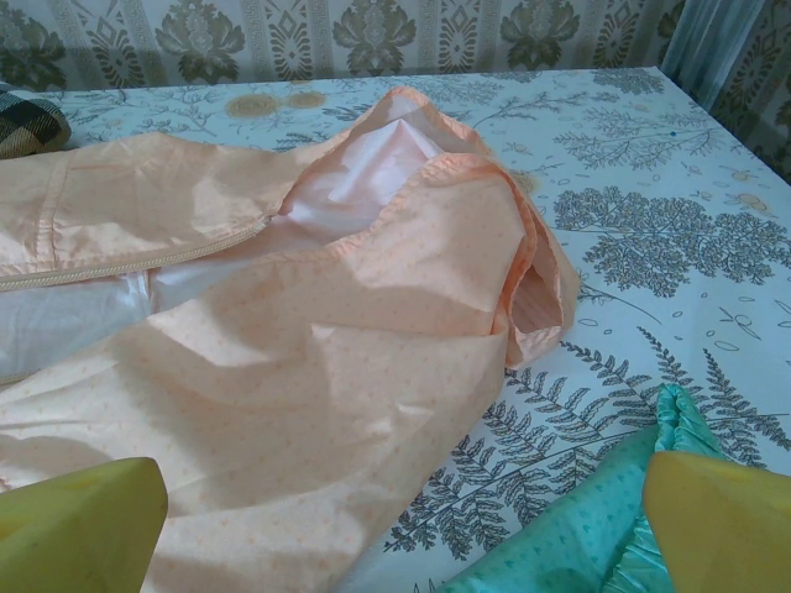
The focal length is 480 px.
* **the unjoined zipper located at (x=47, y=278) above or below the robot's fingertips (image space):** above
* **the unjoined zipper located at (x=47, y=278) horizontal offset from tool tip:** 14.9 centimeters left
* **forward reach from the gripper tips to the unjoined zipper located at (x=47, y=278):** 11.7 centimeters
